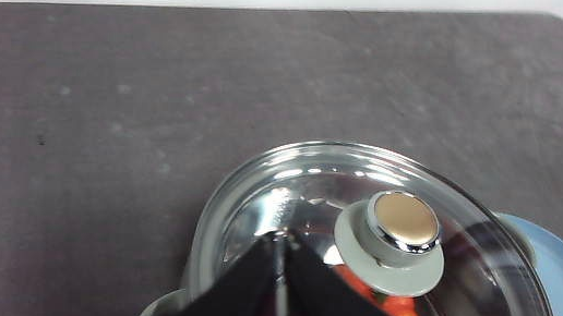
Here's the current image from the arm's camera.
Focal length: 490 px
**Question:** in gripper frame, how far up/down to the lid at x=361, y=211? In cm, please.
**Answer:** You'd move 7.3 centimetres down.

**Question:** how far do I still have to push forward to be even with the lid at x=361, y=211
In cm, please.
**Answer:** Looks like 15.6 centimetres.

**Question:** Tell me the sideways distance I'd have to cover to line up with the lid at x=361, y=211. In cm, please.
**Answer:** Around 5.0 centimetres to the right.

